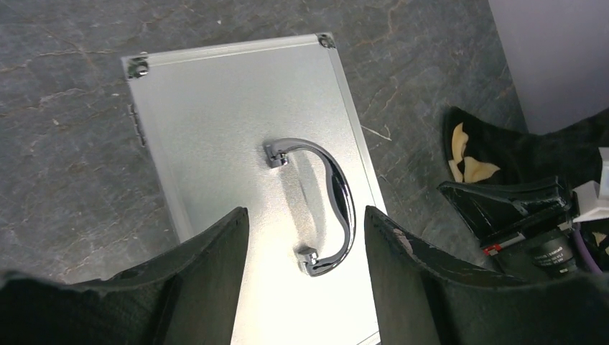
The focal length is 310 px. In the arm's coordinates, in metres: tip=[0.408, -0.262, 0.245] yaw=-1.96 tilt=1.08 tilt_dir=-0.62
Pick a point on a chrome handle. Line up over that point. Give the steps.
Chrome handle: pixel (318, 266)
Spot straight below the gripper: (264, 214)
Offset right in the image: about 0.037 m
Offset up in the image: about -0.036 m
Image right, in the arm's axes = (cos(yaw), sin(yaw)) = (cos(-1.96), sin(-1.96)) = (-0.379, -0.925)
Image up, in the arm's axes = (-sin(yaw), cos(yaw)) = (0.925, -0.379)
Move = offset right * image right + offset up * image up = 0.037 * (-0.379, -0.925) + (-0.036) * (0.925, -0.379) = (-0.047, -0.021) m
New position = tip + move = (0.408, -0.262) + (-0.047, -0.021) = (0.361, -0.283) m
Length of the move = sqrt((-0.047)^2 + (-0.021)^2) = 0.051 m
Lined up before the move (within 0.02 m)? 0.051 >= 0.02, so no
